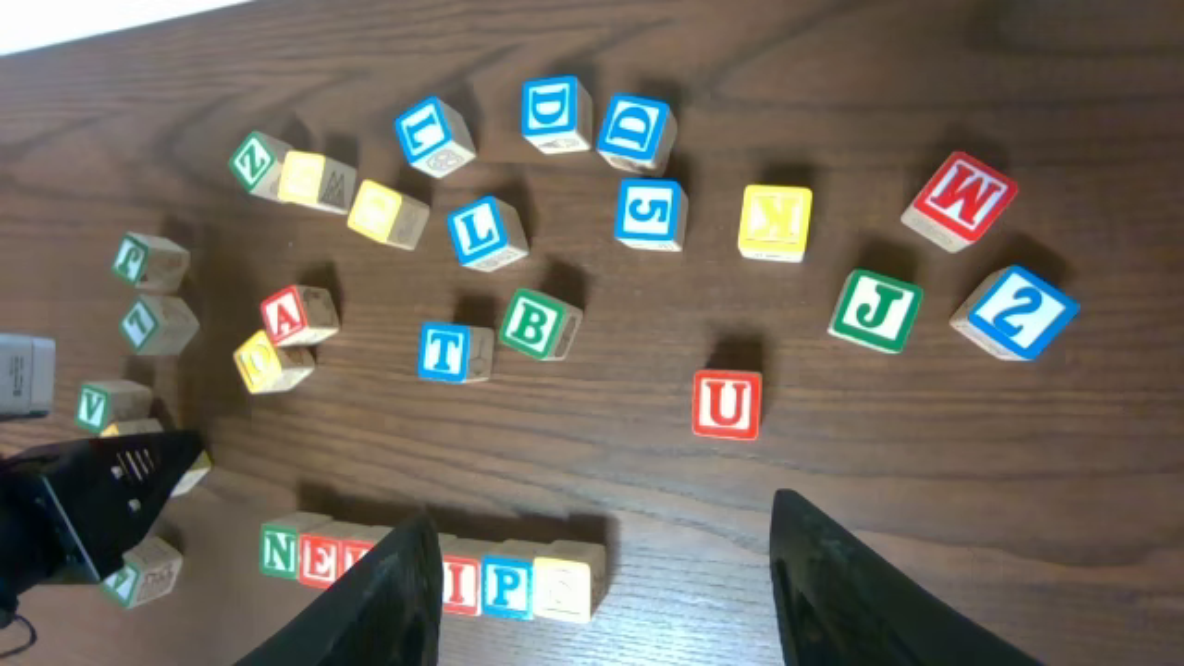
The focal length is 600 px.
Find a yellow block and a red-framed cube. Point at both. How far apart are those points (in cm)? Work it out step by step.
Yellow block: pixel (774, 219), depth ≈ 27.6 cm
Red-framed cube: pixel (726, 400), depth ≈ 28.0 cm
Difference across the image ≈ 8.6 cm
Depth difference = 28.0 − 27.6 = 0.4 cm
Straight-line distance = √(difference across the image² + depth difference²) = √(8.6² + 0.4²) = 8.6 cm
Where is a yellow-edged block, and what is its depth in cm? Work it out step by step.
Pixel: (272, 369)
Edge pixels: (252, 336), (291, 387)
Size in the image = √((291 − 252)² + (387 − 336)²) = 64 px
Real size ≈ 4.0 cm
Depth = focal length × real size / size in the image = 600 × 4.0 / 64 = 37.5 cm
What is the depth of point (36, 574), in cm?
29.4
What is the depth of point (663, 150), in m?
0.306
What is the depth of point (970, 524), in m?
0.273
